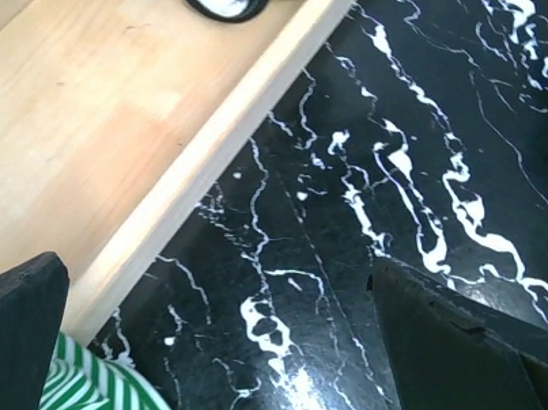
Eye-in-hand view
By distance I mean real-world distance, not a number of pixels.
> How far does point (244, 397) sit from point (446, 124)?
25.1 cm
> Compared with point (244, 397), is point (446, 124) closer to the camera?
no
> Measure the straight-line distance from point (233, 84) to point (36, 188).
That's roughly 16.5 cm.
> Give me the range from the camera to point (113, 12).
Roughly 42.4 cm from the viewpoint.
